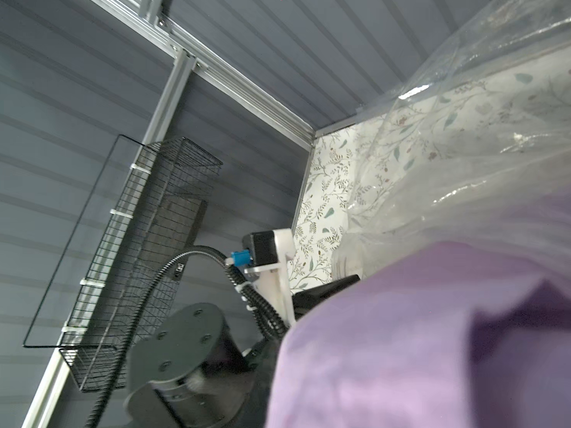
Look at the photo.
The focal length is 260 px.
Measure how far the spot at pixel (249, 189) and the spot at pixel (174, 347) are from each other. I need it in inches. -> 20.1 inches
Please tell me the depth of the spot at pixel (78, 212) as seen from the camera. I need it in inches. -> 19.0 inches
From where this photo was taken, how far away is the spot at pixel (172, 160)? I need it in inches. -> 22.4 inches
